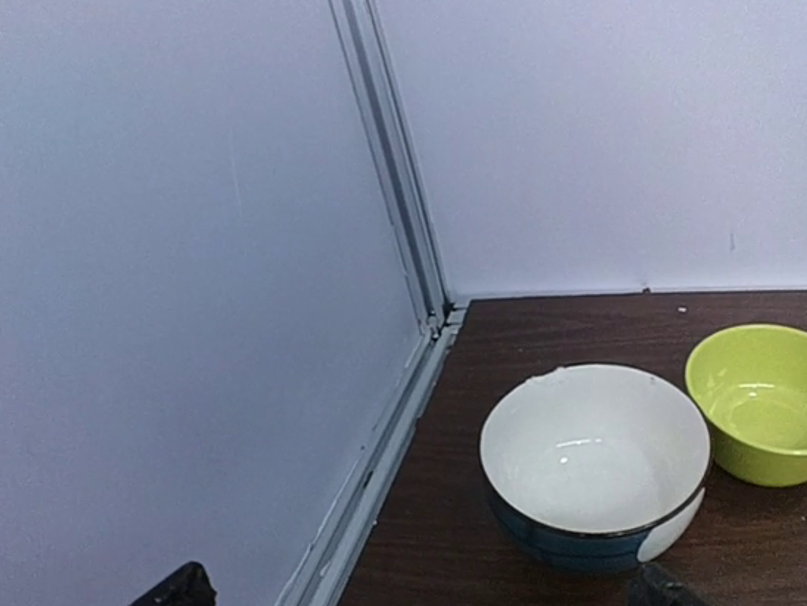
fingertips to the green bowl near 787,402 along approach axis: 15.3 centimeters
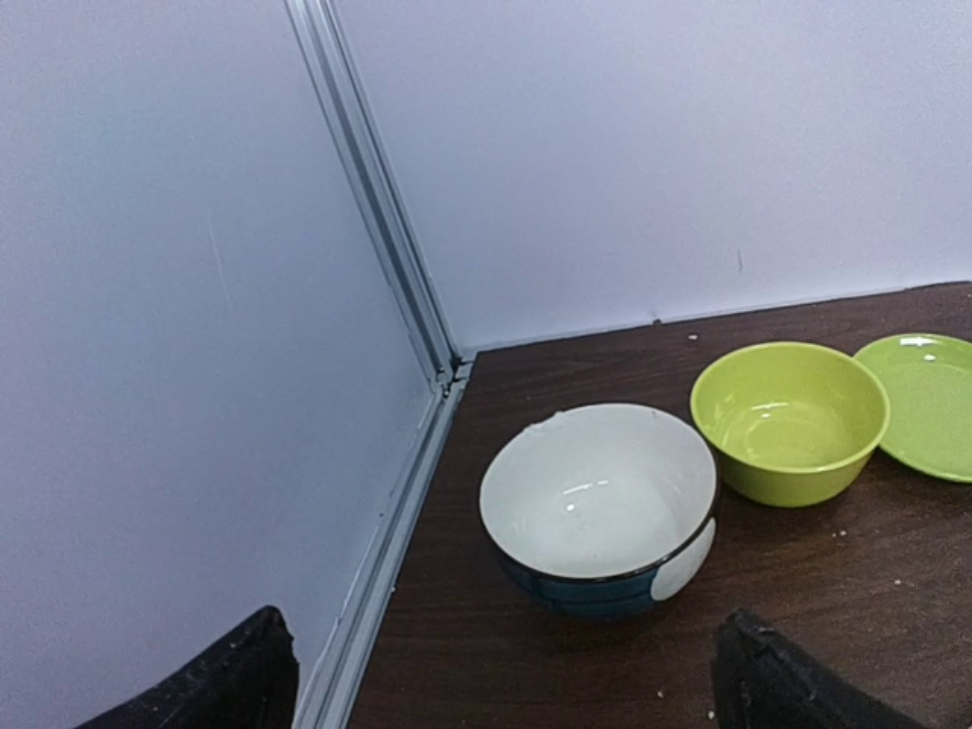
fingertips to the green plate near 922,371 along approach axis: 20.0 centimeters
